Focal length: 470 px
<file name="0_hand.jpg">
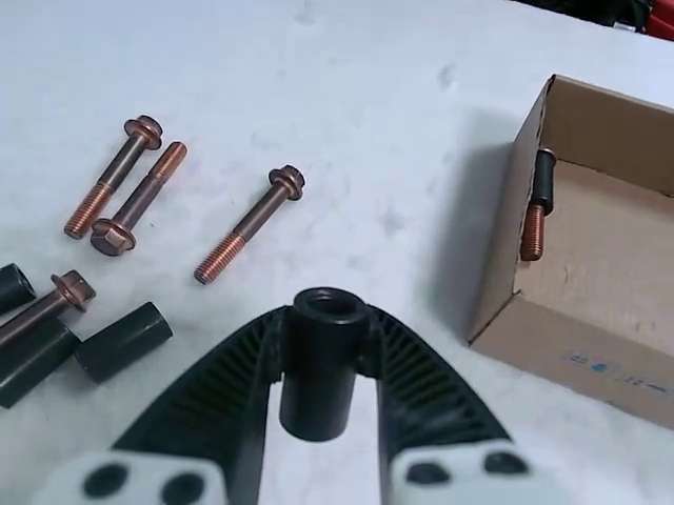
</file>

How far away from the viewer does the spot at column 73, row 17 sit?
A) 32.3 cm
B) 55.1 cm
A) 32.3 cm
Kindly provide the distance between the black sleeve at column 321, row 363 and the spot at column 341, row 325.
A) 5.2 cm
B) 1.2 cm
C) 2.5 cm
B) 1.2 cm
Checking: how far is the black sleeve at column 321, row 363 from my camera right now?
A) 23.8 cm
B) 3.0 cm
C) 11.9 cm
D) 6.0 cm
C) 11.9 cm
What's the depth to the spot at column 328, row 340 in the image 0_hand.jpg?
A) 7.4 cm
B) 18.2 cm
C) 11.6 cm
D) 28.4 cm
C) 11.6 cm
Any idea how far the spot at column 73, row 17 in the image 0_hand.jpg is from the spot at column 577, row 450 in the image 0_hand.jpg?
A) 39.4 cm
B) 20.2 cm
A) 39.4 cm
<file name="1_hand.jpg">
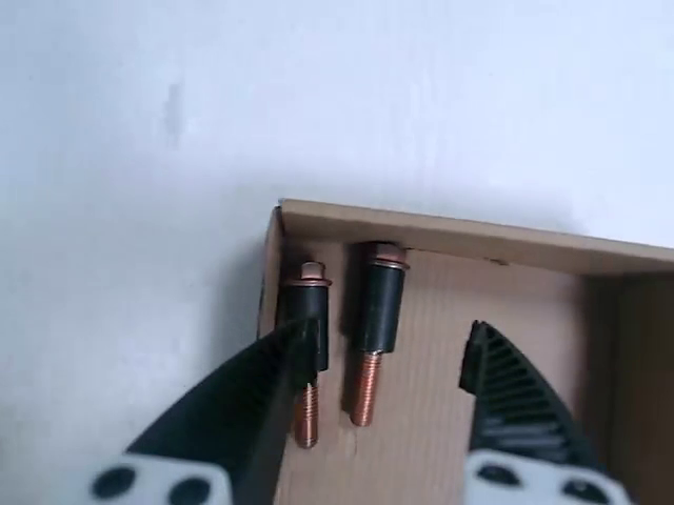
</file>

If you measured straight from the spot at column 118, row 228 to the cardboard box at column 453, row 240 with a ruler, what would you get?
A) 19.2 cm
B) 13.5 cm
B) 13.5 cm
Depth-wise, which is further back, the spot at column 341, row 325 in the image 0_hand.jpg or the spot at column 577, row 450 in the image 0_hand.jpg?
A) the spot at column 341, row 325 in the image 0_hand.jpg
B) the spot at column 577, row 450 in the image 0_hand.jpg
B) the spot at column 577, row 450 in the image 0_hand.jpg
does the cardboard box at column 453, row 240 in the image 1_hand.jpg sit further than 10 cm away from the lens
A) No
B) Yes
B) Yes
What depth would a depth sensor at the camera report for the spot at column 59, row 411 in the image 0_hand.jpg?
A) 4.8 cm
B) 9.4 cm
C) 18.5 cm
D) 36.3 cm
C) 18.5 cm
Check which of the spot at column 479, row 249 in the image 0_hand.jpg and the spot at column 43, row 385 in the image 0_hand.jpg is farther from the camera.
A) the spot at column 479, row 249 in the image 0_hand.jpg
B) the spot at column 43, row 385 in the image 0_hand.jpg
A) the spot at column 479, row 249 in the image 0_hand.jpg
